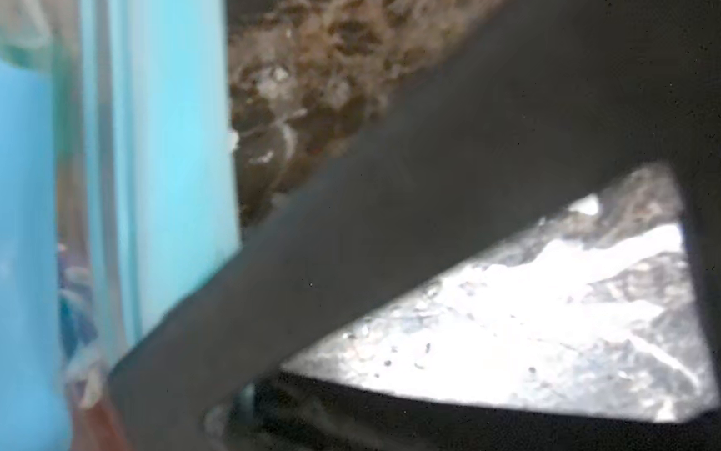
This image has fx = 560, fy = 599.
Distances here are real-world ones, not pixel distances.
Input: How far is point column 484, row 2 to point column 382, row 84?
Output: Just about 23 millimeters.
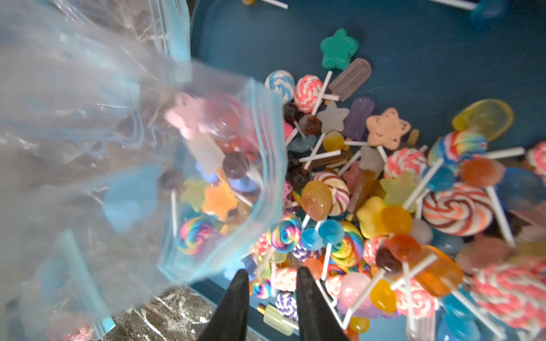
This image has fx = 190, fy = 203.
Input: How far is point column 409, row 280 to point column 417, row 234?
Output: Just about 22 millimeters.
